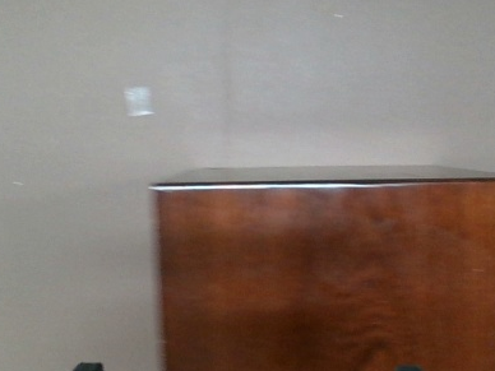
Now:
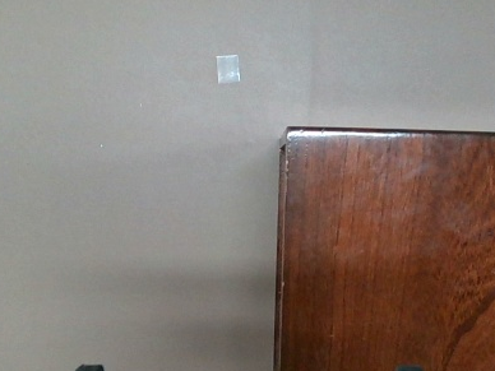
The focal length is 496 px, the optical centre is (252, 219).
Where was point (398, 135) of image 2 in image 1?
[267, 188]
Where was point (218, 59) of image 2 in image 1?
[129, 91]
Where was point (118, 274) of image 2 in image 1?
[44, 310]
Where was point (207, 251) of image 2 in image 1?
[131, 284]
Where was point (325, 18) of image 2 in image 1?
[236, 44]
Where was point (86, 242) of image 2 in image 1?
[10, 279]
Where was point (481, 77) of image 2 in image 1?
[399, 97]
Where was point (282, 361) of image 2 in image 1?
out of view
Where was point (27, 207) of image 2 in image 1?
out of view
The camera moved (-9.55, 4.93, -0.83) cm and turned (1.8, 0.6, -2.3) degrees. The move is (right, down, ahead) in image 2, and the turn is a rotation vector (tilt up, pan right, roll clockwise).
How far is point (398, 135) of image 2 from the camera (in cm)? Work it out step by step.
In image 1: (267, 188)
Lens distortion: small
Without the rotation = (267, 188) rotated by (-1.8, -0.6, 2.3) degrees = (263, 204)
Disparity in x = 263 - 398 = -135 px
Pixels from centre = 263 - 252 = 11 px
Depth = (focal length × move right - pixels from centre × move ahead) / disparity = (496 × (-9.55) - 11 × (-0.83)) / (-135) = (-4736.8 - (-9.13)) / (-135) = -4727.67 / (-135) = 35.0 cm
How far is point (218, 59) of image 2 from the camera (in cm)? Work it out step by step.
In image 1: (129, 91)
Lens distortion: small
Without the rotation = (129, 91) rotated by (-1.8, -0.6, 2.3) degrees = (129, 102)
Disparity in x = 129 - 218 = -89 px
Pixels from centre = 129 - 252 = -123 px
Depth = (focal length × move right - pixels from centre × move ahead) / disparity = (496 × (-9.55) - (-123) × (-0.83)) / (-89) = (-4736.8 - 102.09) / (-89) = -4838.89 / (-89) = 54.4 cm
